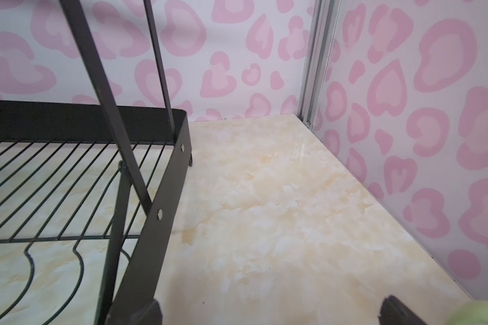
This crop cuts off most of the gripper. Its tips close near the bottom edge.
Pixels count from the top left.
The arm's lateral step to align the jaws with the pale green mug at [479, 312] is 10.7cm to the right.
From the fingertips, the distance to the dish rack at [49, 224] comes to 24.7cm.
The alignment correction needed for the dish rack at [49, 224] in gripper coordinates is 21.7cm to the left and 4.0cm down.
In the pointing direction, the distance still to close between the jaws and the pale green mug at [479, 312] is 1.2cm.
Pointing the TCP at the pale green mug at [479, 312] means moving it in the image down.
